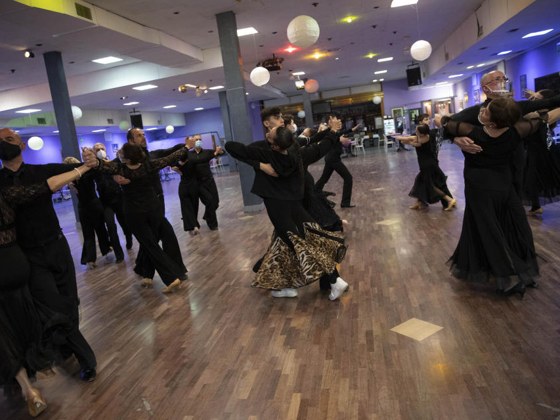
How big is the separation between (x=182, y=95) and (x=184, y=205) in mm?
13149

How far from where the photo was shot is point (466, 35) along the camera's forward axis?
507 inches

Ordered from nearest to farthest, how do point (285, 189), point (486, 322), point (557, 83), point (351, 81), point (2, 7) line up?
point (486, 322) → point (285, 189) → point (2, 7) → point (557, 83) → point (351, 81)

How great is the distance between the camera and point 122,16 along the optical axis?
8102 millimetres

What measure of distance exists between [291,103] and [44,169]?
2666cm

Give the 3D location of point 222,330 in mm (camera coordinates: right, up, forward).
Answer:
(-446, -929, 3277)

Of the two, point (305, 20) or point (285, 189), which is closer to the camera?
point (285, 189)

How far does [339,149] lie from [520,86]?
13.0 metres

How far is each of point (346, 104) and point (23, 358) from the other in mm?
27914

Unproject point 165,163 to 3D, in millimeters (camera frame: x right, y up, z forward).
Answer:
(-1034, 422, 3808)

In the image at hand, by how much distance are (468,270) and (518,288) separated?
0.35 m

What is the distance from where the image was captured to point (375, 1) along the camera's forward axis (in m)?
9.39

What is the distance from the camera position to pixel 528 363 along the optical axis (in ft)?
7.59

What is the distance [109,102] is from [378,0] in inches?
492

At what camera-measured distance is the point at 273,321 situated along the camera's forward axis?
3.31 meters

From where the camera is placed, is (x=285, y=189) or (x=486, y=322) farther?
(x=285, y=189)

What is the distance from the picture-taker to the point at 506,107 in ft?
9.22

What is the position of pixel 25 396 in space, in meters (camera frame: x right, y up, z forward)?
(-1.49, -1.09, 2.46)

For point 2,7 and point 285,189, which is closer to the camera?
point 285,189

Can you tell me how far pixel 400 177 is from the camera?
36.4 feet

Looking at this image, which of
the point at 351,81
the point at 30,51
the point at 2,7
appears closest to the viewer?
the point at 2,7

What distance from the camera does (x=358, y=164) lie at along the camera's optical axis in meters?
16.4

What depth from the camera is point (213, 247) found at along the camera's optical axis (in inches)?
242
